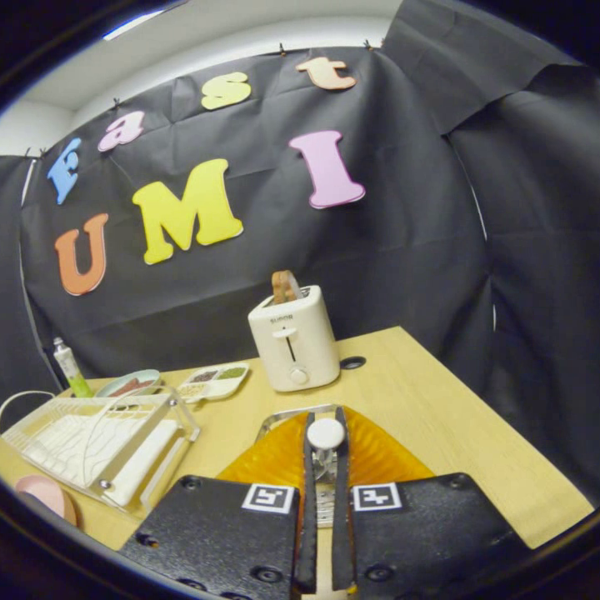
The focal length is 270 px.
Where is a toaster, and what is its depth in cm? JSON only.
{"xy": [291, 323], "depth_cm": 40.5}
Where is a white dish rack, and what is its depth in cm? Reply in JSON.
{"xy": [139, 434], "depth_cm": 22.4}
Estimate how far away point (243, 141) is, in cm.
68.0
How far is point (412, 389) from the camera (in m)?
0.363
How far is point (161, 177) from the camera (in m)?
0.668
